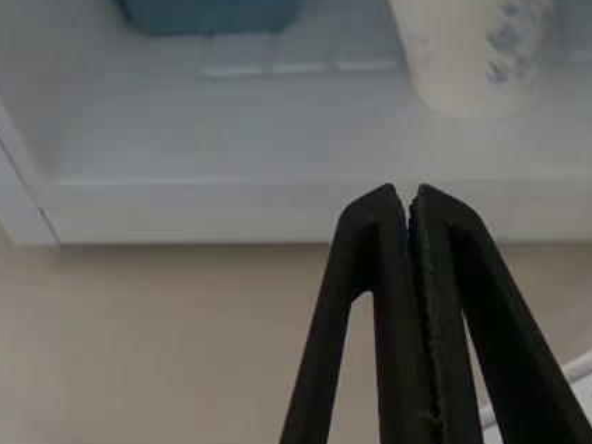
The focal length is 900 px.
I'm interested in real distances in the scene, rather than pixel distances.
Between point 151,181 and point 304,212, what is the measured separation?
6.2cm

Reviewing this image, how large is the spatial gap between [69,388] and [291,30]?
18.2 centimetres

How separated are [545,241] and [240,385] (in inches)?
5.25

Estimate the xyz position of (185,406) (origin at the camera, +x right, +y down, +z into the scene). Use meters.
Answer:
(-0.044, 0.073, 0.359)

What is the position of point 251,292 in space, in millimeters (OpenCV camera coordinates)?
(-19, 30, 390)

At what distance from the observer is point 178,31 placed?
421 mm

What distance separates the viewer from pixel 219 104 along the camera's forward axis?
0.391 metres

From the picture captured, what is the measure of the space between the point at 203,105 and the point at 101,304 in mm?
97

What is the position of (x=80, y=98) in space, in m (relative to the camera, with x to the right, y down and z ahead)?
(-0.095, -0.054, 0.411)

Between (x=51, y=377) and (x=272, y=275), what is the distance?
0.333 feet

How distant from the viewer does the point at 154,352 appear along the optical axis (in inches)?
14.91

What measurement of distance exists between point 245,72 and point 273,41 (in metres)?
0.022

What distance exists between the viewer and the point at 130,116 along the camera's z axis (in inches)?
15.64

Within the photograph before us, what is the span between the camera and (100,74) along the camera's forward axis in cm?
42.1

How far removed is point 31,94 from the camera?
0.386 m

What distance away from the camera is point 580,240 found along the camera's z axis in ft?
1.161

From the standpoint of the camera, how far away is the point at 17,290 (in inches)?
16.38

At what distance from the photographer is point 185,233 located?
1.265 ft
